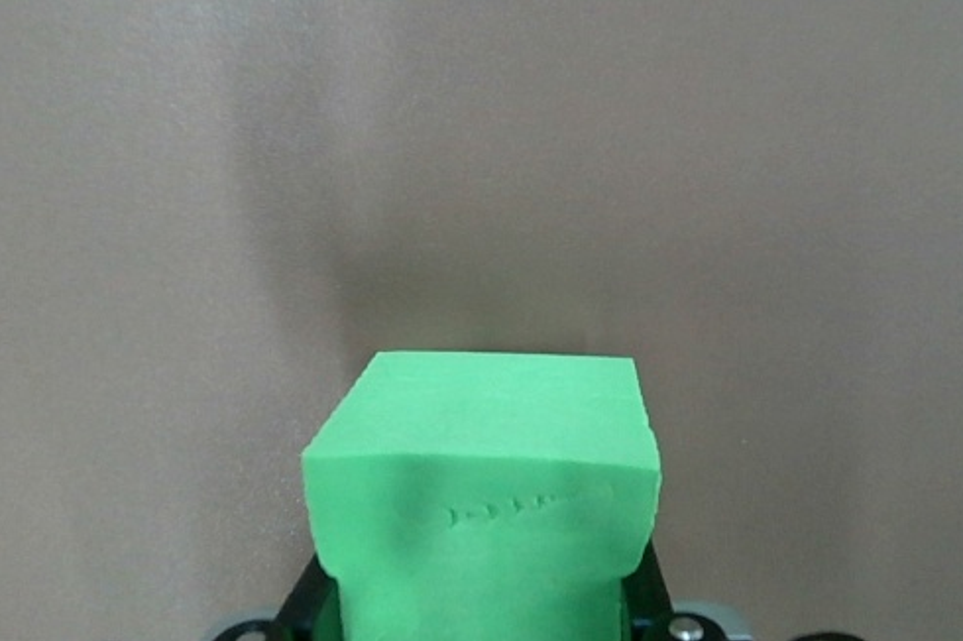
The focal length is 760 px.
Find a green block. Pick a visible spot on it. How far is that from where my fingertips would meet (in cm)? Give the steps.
Where the fingertips would meet: pixel (487, 561), depth ≈ 16.4 cm
Green block: pixel (482, 486), depth ≈ 13.0 cm
Forward = object depth - fingertip depth = 13.0 - 16.4 = -3.4 cm
Right of the fingertips ≈ 0.1 cm
Down from the fingertips ≈ -2.5 cm
Distance = √(forward² + right² + down²) = √((-3.4)² + 0.1² + (-2.5)²) = 4.2 cm
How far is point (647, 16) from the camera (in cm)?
17.5
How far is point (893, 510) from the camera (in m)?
0.213
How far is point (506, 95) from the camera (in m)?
0.175
